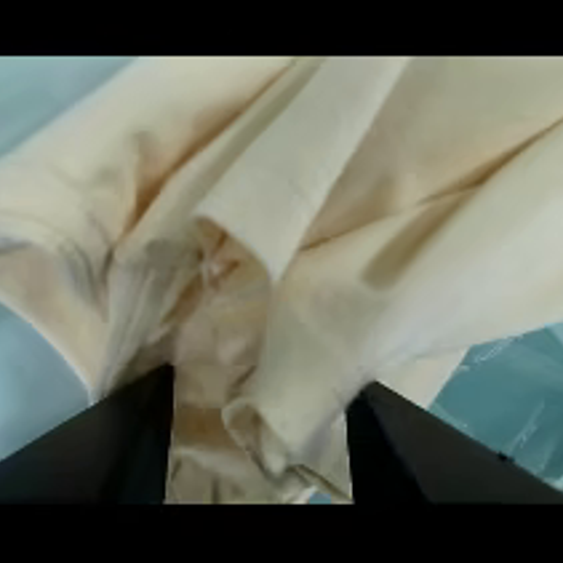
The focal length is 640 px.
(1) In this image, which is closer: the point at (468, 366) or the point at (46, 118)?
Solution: The point at (46, 118)
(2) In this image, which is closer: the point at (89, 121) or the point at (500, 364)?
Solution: The point at (89, 121)
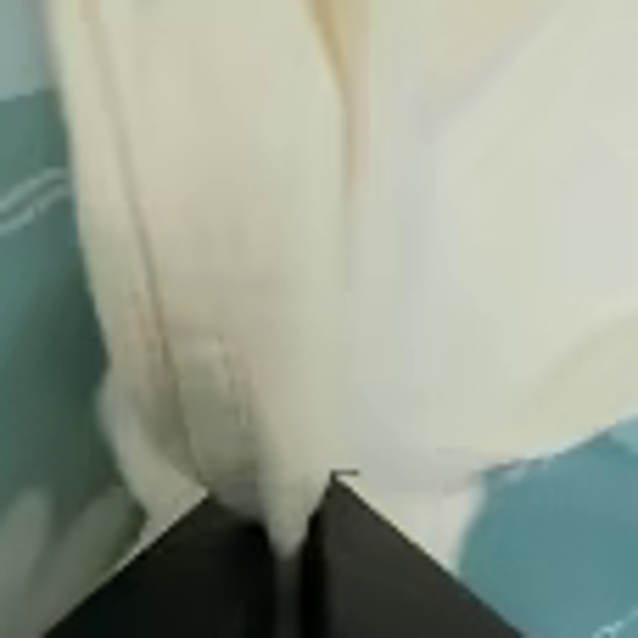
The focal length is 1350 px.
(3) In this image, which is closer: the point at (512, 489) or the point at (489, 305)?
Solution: The point at (489, 305)
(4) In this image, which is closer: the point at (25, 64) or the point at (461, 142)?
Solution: The point at (25, 64)
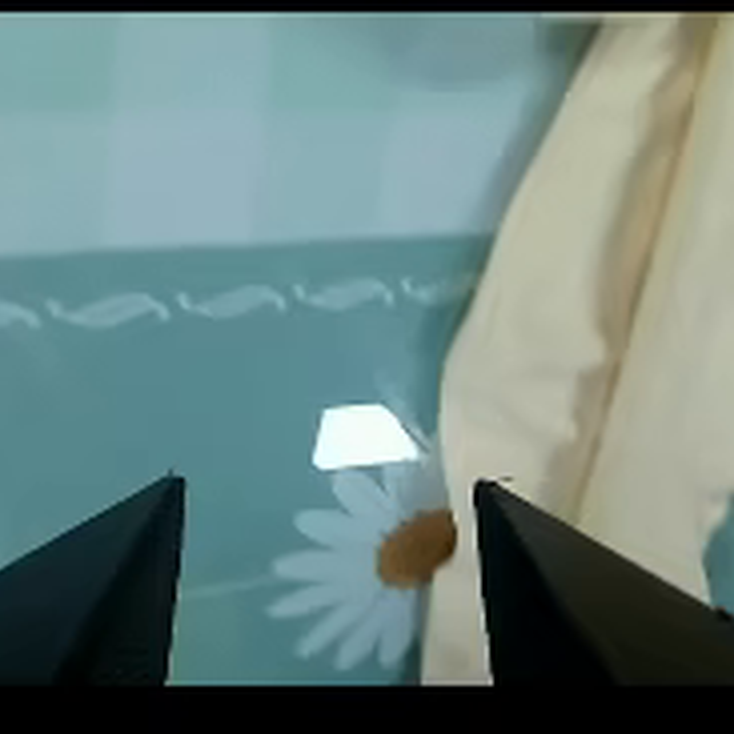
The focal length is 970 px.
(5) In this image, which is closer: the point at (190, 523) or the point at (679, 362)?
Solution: The point at (190, 523)
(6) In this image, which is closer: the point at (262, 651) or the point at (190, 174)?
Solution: The point at (190, 174)
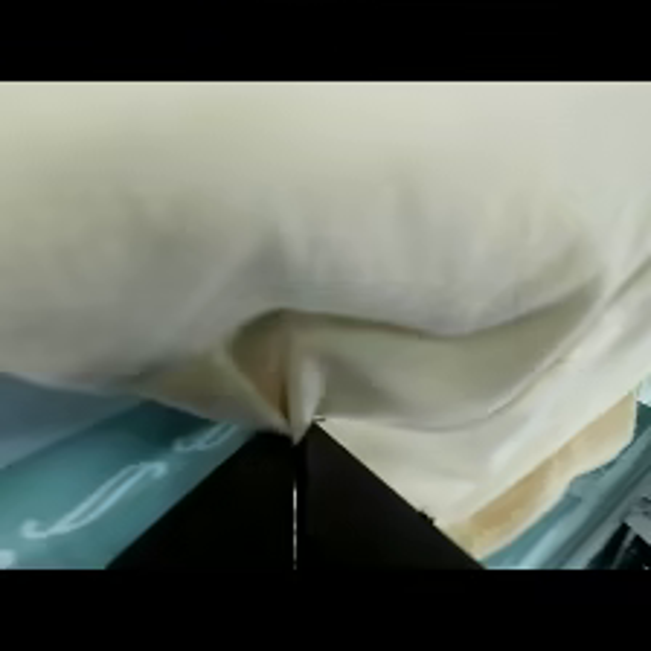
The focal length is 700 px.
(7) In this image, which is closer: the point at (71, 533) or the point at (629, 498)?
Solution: The point at (71, 533)
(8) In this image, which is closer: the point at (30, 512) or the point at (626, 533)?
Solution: The point at (30, 512)
